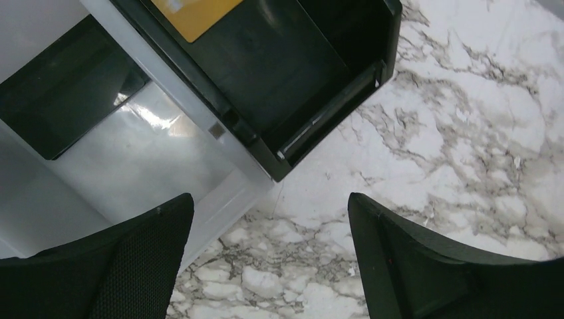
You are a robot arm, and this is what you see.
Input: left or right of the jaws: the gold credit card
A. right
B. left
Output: B
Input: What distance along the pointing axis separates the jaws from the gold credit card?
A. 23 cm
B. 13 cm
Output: B
